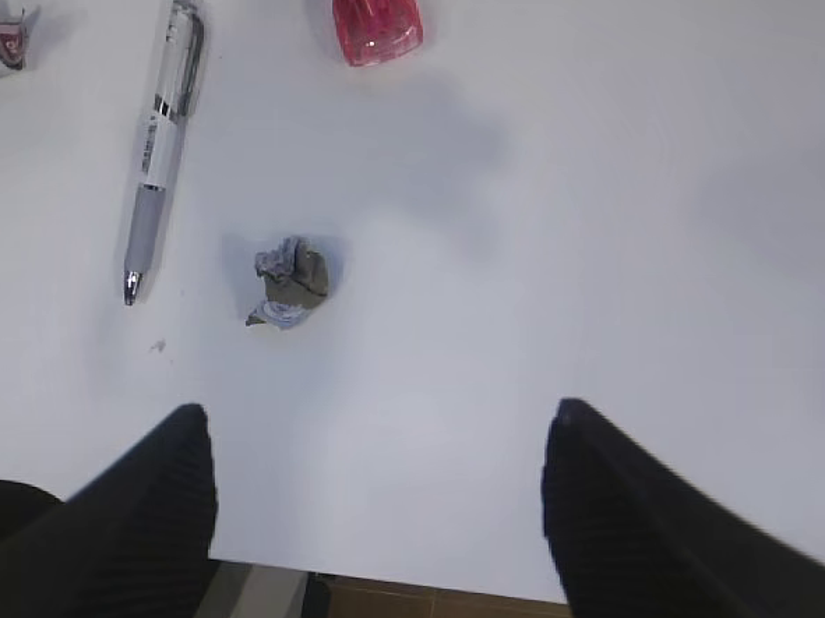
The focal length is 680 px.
left/right shift for the paper scrap at (292, 282) (cm): 3.3 to the left
move to the pink sharpener at (378, 14) in tool frame (cm): 0.6 to the right / 5.3 up / 22.3 forward
L/R of the pen at (161, 151) w.r.t. gripper: left
